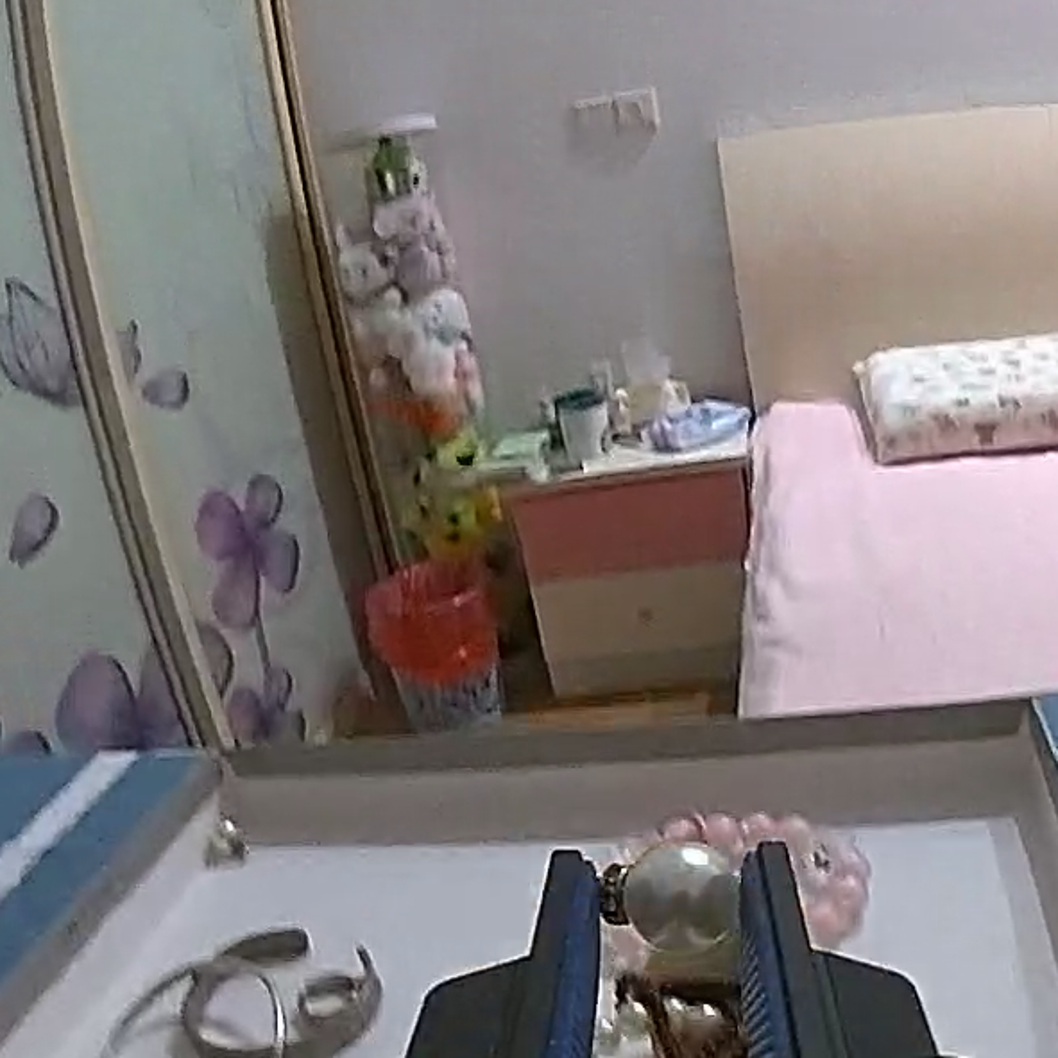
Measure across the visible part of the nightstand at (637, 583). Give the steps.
Physical size ≈ 46.8 cm
Edges: (624, 449), (648, 689)
Apparent size = √((648 - 624)² + (689 - 449)²) = 241 px
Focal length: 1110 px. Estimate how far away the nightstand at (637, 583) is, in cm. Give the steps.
Depth = focal length × physical size / apparent size = 1110 × 46.8 / 241 = 215.6 cm
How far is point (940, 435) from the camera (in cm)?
174.9
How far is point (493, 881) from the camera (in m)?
0.38
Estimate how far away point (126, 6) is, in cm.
151.0
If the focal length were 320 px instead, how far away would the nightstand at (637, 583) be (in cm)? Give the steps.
Depth = focal length × physical size / apparent size = 320 × 46.8 / 241 = 62.1 cm
